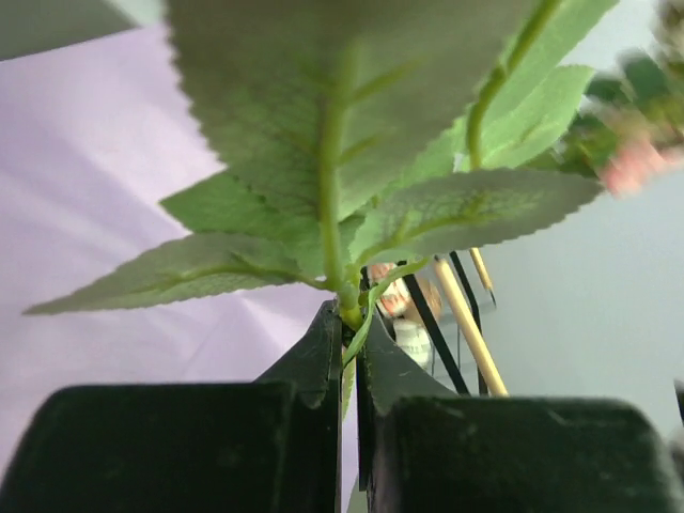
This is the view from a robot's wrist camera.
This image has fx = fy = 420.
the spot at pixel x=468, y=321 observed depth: 19.1 inches.
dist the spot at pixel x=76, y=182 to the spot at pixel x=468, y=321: 16.2 inches.
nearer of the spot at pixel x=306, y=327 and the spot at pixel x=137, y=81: The spot at pixel x=137, y=81.
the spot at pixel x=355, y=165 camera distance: 2.9 inches.
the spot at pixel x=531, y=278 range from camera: 35.6 inches.
